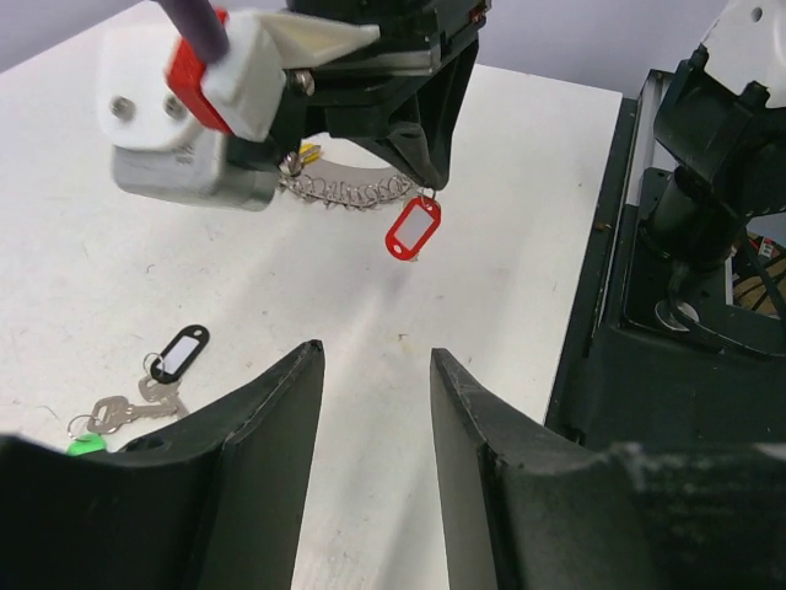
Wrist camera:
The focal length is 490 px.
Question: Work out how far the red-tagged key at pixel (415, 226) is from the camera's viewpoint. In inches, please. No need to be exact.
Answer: 11 in.

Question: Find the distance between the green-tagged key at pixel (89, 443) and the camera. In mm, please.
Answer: Estimated at 289 mm.

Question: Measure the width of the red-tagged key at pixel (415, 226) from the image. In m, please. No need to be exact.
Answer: About 0.02 m across.

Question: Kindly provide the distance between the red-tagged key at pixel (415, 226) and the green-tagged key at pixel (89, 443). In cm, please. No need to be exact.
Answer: About 24 cm, straight-line.

